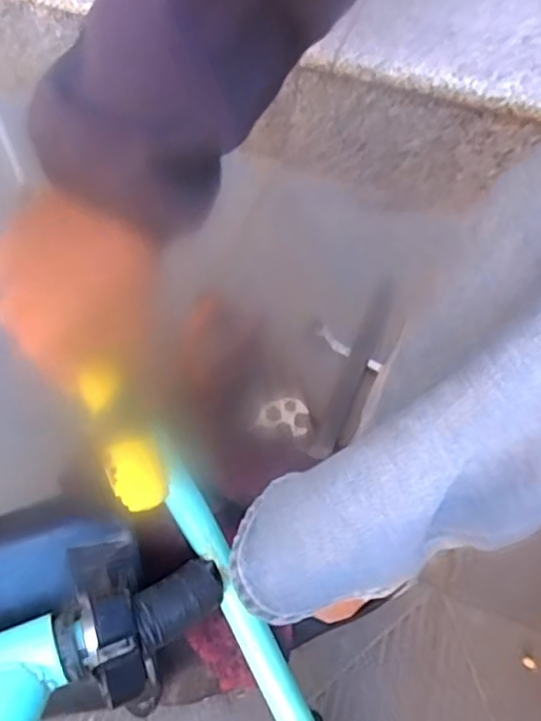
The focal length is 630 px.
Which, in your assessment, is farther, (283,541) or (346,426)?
(346,426)

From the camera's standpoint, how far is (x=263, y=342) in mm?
687

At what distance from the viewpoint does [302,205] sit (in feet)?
2.748

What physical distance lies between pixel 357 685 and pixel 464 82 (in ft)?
2.029

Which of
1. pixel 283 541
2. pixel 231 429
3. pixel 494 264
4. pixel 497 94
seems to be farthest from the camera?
pixel 497 94

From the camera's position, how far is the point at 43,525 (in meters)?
0.391

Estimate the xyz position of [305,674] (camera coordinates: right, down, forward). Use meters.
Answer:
(0.025, 0.243, 0.487)

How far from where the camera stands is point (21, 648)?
0.317 m

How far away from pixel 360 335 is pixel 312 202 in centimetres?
23.6

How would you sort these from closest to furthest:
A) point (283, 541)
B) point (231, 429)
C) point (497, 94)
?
point (283, 541), point (231, 429), point (497, 94)

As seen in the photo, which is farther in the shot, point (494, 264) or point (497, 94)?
point (497, 94)

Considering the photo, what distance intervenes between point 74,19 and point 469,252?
57.4cm

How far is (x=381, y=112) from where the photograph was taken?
78.1 cm

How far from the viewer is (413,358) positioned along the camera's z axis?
0.270 metres

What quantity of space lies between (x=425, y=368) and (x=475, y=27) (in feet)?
2.359

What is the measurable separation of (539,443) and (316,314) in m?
0.487

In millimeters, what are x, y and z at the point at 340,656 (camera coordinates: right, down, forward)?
(52, 233, 500)

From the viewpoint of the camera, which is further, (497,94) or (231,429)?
(497,94)

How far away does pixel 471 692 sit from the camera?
50.5cm

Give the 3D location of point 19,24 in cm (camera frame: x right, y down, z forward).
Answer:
(-33.8, -45.1, 81.1)

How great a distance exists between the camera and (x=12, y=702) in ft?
0.976

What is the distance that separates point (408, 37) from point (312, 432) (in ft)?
1.611

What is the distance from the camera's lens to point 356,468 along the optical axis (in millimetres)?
249
